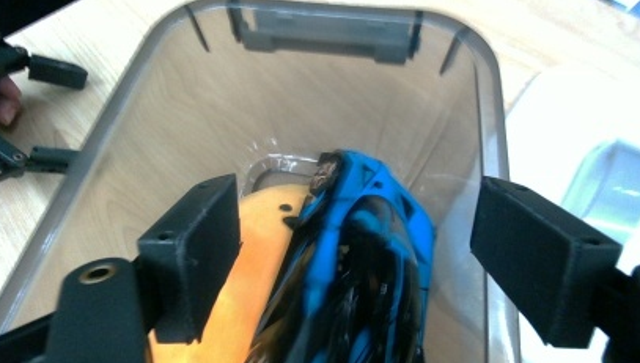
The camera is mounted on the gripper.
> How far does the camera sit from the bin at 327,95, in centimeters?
Maybe 30.5 centimeters.
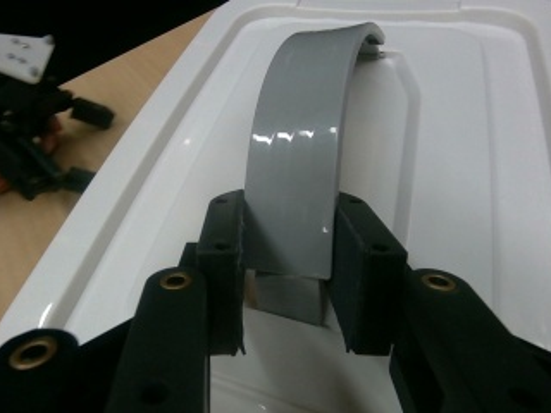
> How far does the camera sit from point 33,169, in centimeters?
Maybe 28.1 centimeters.
